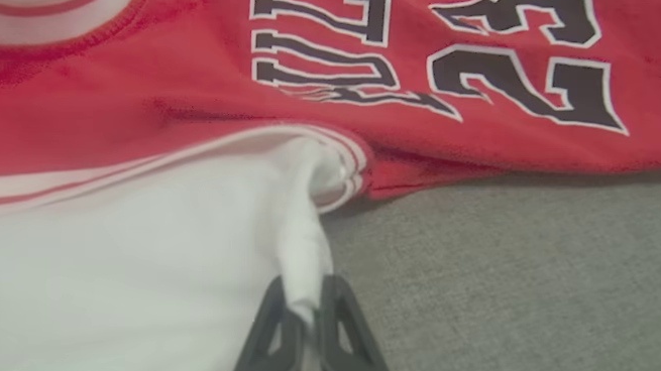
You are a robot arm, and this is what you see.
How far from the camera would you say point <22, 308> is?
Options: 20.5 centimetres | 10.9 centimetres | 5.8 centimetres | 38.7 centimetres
10.9 centimetres
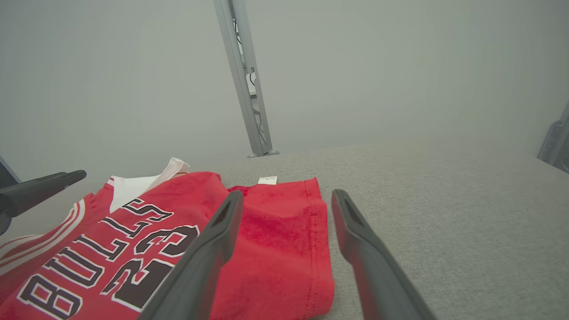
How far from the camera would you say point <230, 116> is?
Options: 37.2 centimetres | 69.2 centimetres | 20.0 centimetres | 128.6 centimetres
69.2 centimetres
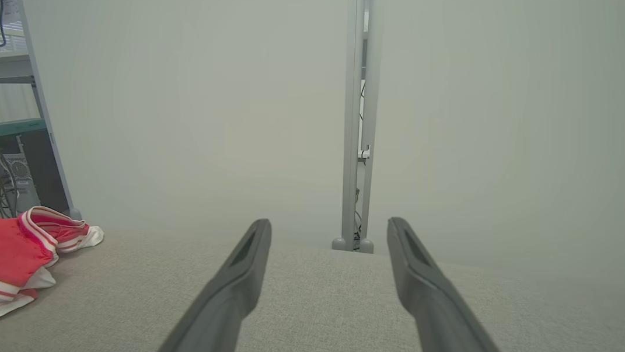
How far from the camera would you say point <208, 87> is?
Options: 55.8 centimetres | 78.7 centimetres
78.7 centimetres
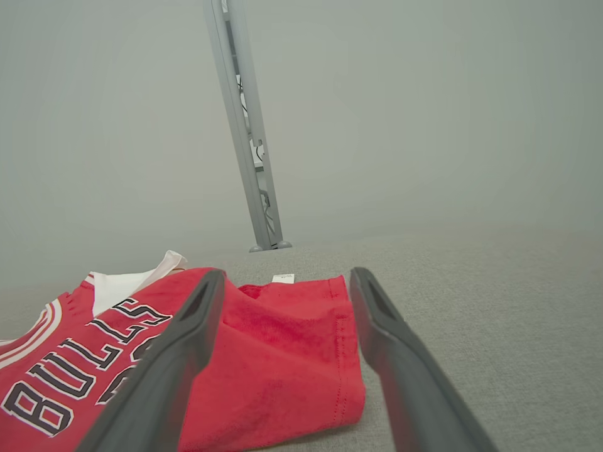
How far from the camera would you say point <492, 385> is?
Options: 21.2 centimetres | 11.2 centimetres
21.2 centimetres
